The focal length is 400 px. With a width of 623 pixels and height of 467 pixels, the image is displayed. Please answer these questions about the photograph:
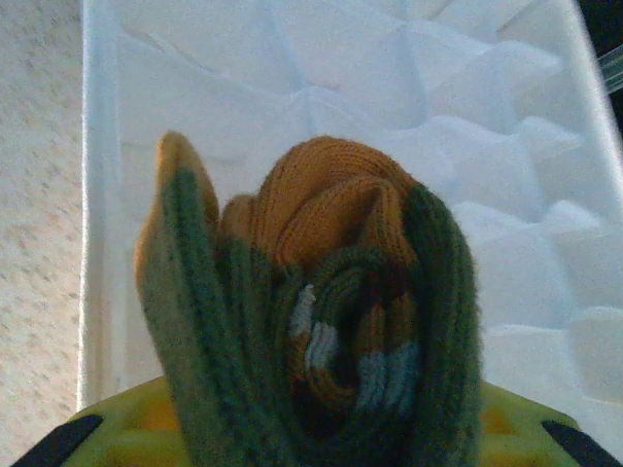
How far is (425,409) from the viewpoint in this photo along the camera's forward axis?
6.1cm

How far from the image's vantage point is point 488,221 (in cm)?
22.9

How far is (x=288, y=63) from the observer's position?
0.192 meters

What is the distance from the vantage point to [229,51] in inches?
7.18

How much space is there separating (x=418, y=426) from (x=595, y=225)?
0.855 feet

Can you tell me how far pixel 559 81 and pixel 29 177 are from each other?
33.7cm

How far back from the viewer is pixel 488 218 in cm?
23.0

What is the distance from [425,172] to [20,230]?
0.207m

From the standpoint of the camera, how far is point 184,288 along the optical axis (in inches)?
2.41

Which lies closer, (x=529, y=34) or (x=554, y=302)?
(x=554, y=302)

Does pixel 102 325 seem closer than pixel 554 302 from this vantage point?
Yes

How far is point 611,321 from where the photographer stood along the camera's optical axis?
24.1cm

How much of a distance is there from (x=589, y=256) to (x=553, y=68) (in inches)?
5.35

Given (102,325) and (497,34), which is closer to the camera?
(102,325)

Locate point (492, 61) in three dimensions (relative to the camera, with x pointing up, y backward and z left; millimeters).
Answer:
(114, -261, -120)

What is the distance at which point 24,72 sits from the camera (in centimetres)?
20.9

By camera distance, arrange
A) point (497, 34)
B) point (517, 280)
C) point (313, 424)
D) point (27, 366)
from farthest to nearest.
point (497, 34)
point (517, 280)
point (27, 366)
point (313, 424)

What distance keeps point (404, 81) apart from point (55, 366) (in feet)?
0.757

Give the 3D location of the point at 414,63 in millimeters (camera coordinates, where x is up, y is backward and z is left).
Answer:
(100, -232, -60)

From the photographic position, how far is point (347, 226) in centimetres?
8.0

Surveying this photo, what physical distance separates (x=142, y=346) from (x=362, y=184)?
16.7 centimetres

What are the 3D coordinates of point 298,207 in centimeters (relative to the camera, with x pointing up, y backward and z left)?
(0.5, -7.7, 0.3)

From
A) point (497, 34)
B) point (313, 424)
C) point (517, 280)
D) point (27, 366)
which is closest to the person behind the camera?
point (313, 424)
